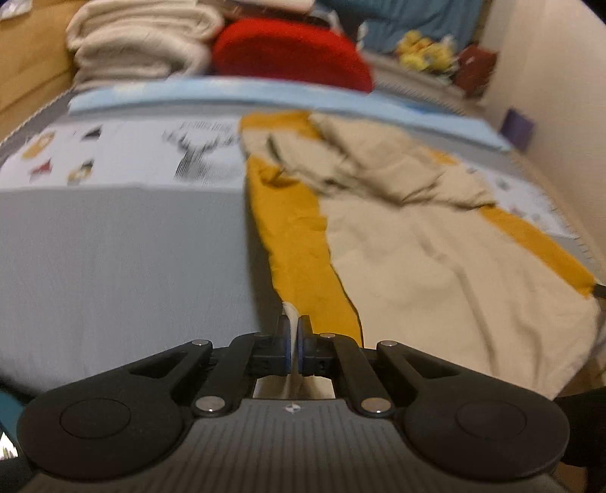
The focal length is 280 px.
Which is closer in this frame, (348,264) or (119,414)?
(119,414)

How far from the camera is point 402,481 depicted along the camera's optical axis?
35mm

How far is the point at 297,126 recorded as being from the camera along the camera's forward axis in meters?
0.60

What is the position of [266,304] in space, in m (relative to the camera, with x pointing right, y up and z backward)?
(-0.035, -0.059, -0.322)

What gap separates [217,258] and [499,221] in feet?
1.97

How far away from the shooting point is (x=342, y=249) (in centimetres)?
37.9

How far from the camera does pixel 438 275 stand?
36.0cm

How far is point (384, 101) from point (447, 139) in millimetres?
286

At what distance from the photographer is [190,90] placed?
70.0 centimetres

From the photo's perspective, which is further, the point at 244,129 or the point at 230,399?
the point at 244,129

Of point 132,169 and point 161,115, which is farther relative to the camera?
point 161,115

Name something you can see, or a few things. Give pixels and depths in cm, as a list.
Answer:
- beige-and-mustard garment (436,273): 36.3 cm
- grey bedspread (125,258): 32.0 cm

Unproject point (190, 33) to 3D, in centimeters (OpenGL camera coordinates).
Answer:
(-35.6, 73.7, -68.4)

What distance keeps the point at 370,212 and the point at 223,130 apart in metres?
0.39

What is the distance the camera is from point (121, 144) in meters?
0.50

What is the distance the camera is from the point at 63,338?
0.23 m

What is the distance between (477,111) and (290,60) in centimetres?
137.5

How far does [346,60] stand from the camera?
0.79 m
